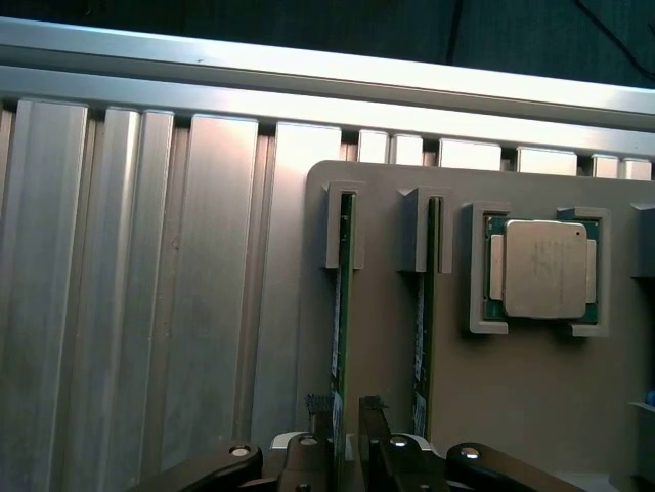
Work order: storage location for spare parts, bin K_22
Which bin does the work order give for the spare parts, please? Bin K_22
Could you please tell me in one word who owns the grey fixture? Unknown
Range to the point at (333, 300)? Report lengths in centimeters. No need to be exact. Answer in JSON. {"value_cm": 19}
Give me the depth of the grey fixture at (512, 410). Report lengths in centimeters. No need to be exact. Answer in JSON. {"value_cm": 19}
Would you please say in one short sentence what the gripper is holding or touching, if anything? The gripper's fingers are around the lower end of a thin green circuit board, though it's hard to tell whether they are gripping it yet.
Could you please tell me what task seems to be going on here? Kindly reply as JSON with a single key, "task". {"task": "handling computer parts held in a grey fixture"}
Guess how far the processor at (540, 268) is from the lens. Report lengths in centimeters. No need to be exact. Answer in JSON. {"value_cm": 18}
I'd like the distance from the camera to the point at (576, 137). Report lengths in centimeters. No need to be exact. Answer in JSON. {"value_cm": 20}
